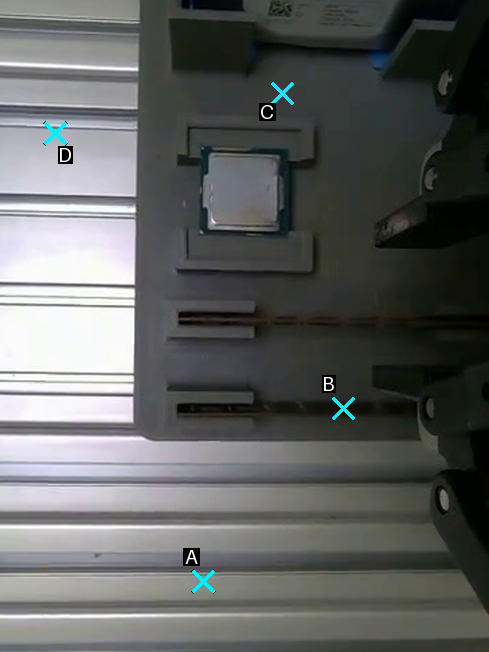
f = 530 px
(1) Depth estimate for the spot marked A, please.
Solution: I'd say 0.231 metres.
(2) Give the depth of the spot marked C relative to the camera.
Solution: It's about 0.234 metres away.
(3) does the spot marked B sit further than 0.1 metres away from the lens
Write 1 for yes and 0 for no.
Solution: 1
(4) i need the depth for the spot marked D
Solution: It's roughly 0.232 metres from the lens.
